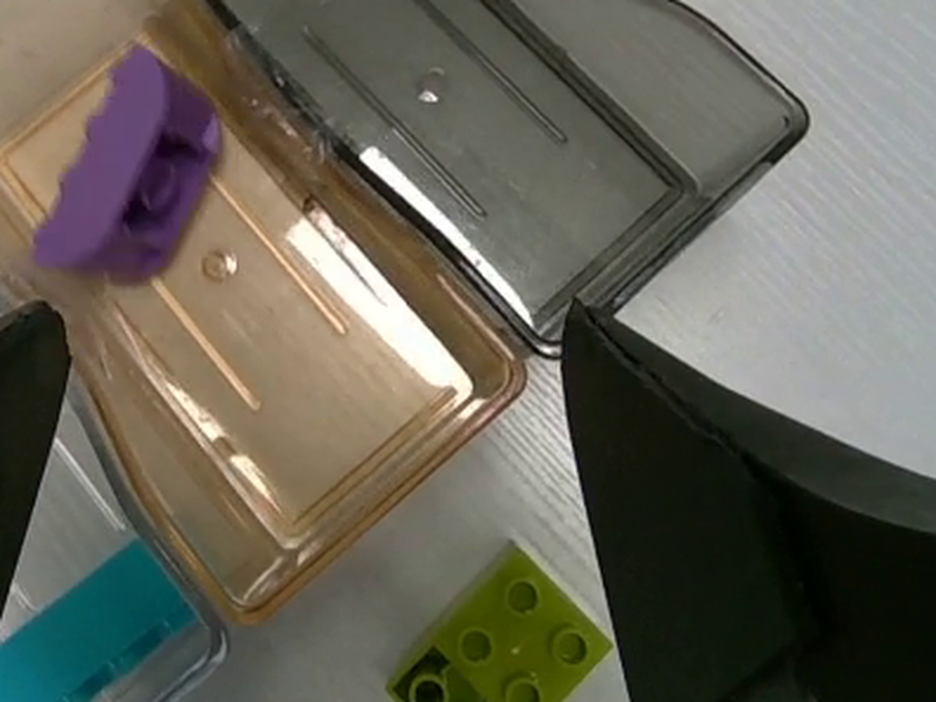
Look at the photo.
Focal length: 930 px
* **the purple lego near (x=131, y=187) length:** 5.6 cm
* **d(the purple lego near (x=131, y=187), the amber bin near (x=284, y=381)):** 6.9 cm
